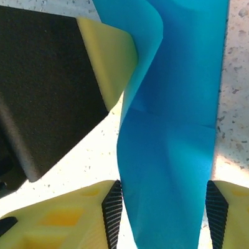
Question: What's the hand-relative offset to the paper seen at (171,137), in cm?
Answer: right: 0.4, up: 0.1 and forward: 3.5

